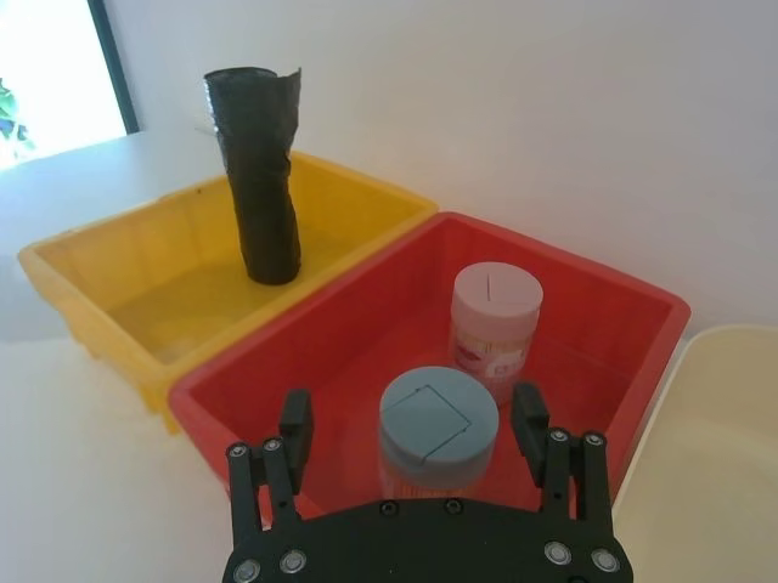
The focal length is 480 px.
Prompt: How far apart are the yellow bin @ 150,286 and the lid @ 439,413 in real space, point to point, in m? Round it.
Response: 0.29 m

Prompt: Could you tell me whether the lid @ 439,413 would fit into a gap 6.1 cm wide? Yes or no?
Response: Yes

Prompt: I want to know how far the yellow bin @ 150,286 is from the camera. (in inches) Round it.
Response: 15 in

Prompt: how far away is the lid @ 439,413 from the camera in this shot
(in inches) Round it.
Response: 8 in

